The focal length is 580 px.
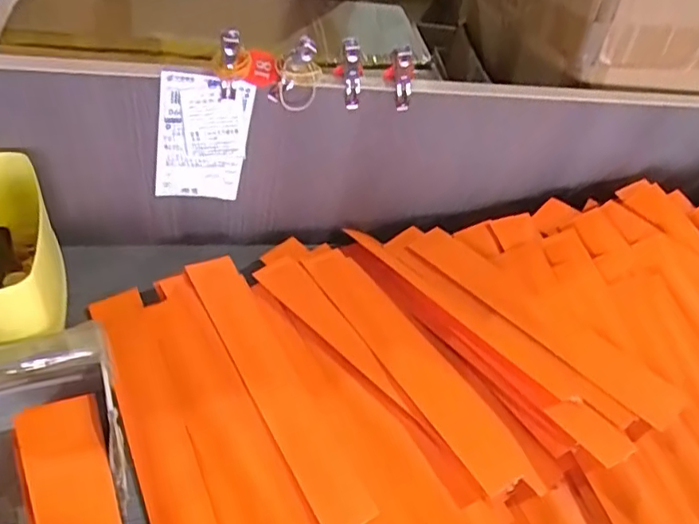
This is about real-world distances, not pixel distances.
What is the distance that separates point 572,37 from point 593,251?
21.3 cm

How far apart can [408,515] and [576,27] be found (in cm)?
47.4

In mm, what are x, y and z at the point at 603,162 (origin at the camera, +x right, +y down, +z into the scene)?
(271, -107, 614)

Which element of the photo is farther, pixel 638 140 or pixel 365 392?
pixel 638 140

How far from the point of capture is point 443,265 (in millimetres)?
590

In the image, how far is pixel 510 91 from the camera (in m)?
0.542

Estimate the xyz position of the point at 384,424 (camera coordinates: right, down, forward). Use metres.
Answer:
(0.028, 0.133, 0.472)

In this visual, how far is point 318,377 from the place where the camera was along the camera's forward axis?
49.3cm

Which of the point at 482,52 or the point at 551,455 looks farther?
the point at 482,52

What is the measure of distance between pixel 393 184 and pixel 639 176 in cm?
28.4

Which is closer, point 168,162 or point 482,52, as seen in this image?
point 168,162

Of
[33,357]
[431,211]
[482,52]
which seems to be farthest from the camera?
[482,52]

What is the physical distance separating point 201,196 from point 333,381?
0.223 meters

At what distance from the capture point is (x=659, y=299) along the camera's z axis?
20.79 inches

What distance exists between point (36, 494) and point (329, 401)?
22.0cm

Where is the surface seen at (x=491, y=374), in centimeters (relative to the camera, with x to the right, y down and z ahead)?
(12.3, 9.8, 50.0)

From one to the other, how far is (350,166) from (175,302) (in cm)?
21.2

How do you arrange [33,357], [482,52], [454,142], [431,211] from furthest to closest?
[482,52] > [431,211] > [454,142] > [33,357]

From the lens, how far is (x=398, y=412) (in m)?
0.483

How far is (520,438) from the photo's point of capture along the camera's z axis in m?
0.467

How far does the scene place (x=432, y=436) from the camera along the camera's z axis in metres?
0.467

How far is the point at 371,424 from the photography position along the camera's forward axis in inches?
18.58

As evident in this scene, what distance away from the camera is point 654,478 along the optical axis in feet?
1.444
